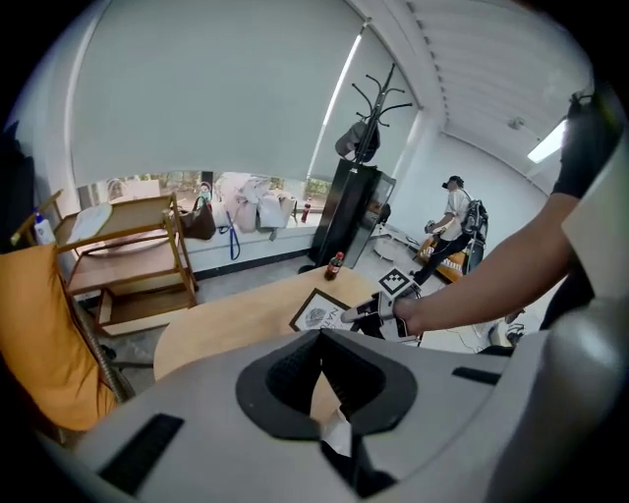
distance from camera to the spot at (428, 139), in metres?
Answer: 1.923 m.
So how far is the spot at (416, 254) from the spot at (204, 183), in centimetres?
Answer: 322.8 cm.
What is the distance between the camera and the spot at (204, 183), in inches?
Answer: 30.9 in.
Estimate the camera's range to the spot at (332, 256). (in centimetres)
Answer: 137.6 cm.
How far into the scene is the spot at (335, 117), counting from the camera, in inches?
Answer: 40.8 in.
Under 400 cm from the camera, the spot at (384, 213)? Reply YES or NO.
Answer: YES.
